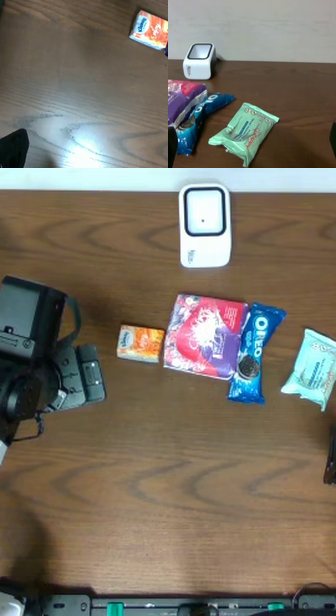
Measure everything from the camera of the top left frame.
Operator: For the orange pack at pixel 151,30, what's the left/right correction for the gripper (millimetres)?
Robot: right: 102
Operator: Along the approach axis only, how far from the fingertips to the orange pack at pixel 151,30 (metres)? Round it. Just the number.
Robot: 0.24
